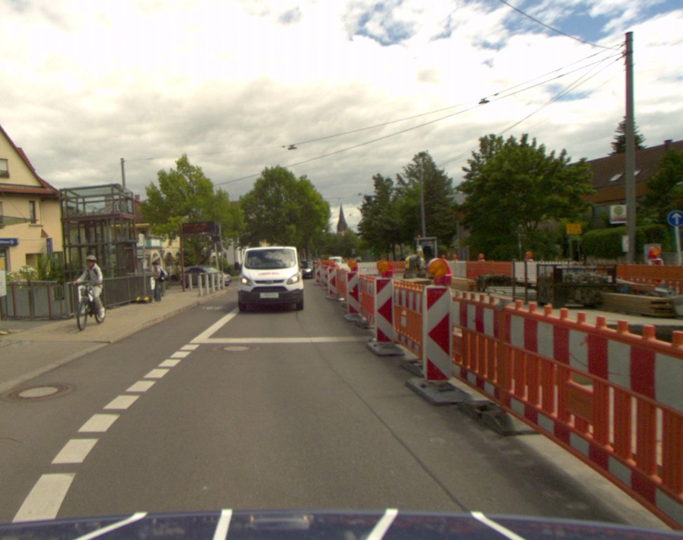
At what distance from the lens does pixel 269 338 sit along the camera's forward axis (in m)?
10.4

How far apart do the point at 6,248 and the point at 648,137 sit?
3202 inches

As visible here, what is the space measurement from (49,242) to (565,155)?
3787 cm

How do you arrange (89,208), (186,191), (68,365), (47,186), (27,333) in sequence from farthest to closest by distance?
(186,191), (47,186), (89,208), (27,333), (68,365)

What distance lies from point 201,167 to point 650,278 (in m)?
36.4

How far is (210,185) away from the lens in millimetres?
41545

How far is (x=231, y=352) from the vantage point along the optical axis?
872 cm

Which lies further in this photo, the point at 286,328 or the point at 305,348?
the point at 286,328

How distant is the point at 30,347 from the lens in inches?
339

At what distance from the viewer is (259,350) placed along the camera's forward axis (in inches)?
350

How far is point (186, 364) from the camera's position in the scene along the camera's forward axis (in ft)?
25.1

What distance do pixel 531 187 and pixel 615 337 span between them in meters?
32.4

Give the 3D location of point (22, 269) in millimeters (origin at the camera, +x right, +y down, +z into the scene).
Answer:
(-21451, -26, 28779)

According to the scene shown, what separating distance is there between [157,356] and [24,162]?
29.1 meters

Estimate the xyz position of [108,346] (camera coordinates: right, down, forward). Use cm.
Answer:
(-461, 151, 879)

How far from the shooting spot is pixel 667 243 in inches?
1088

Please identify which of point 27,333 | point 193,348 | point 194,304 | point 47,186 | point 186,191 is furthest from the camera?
point 186,191

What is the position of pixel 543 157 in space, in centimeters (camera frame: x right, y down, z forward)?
(1366, -810, 3954)

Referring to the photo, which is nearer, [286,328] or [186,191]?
[286,328]

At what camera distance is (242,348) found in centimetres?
907

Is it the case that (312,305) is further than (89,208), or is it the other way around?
(89,208)

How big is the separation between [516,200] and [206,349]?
116 ft

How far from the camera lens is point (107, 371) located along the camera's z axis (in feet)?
22.8
